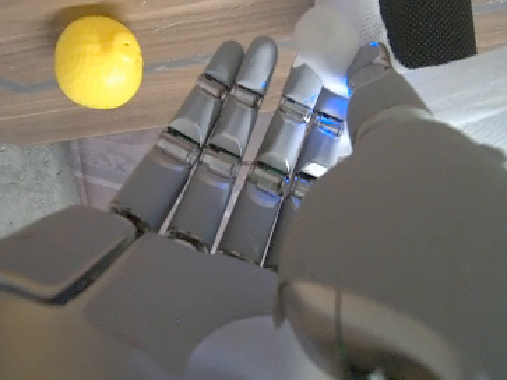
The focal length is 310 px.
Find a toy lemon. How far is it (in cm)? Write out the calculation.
Pixel: (98, 60)
Edges: (55, 62), (140, 62)
Size in the image = 140 - 55 = 85 px
Real size ≈ 6.0 cm
Distance from the camera = focal length × real size / size in the image = 310 × 6.0 / 85 = 21.9 cm
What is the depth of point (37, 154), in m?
0.620
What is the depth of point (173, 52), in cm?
28.9
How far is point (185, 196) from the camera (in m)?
0.100
